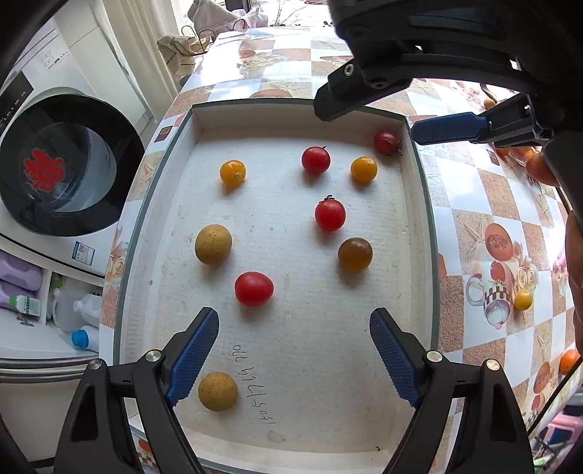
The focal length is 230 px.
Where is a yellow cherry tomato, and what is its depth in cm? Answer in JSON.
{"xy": [233, 171], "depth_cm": 16.5}
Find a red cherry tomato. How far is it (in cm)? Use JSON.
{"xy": [331, 214], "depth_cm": 14.9}
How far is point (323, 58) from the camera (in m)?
0.258
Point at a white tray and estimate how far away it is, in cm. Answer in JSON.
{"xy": [332, 404], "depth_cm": 12.7}
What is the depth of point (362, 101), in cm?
7.4
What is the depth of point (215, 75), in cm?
25.1
